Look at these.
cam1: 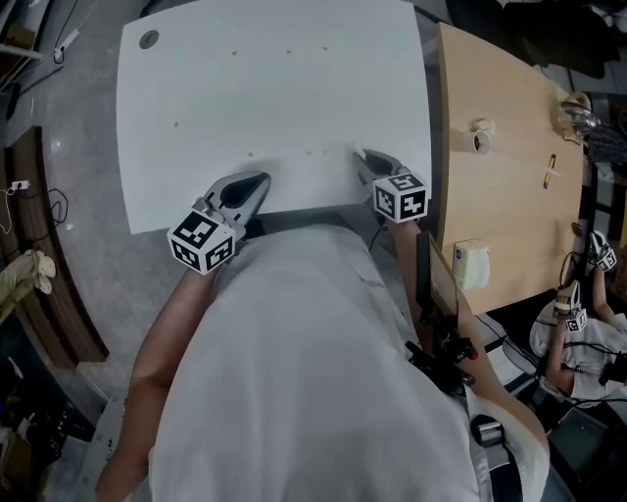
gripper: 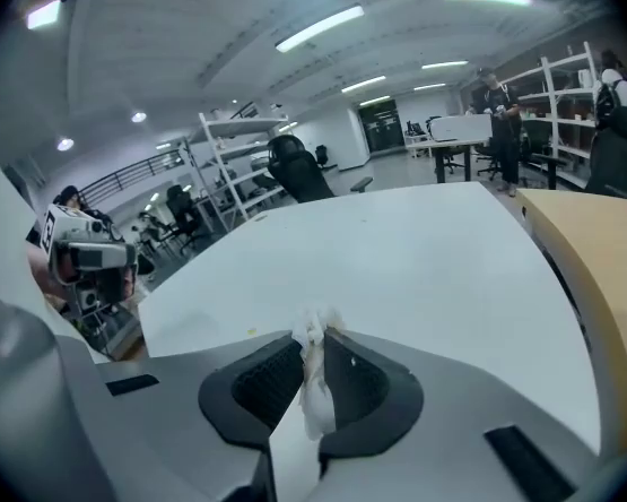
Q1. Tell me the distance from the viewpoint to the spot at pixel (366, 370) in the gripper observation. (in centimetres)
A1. Roughly 6.7 centimeters

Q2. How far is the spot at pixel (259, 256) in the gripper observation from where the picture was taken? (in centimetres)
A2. Roughly 35.9 centimeters

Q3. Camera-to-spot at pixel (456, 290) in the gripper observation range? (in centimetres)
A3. Roughly 13.3 centimeters

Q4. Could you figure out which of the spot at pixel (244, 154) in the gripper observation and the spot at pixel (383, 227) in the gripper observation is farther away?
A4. The spot at pixel (244, 154) in the gripper observation

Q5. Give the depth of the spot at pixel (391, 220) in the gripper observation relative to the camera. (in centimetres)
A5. Roughly 29.1 centimeters

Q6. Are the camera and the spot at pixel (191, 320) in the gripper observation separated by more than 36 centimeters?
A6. No

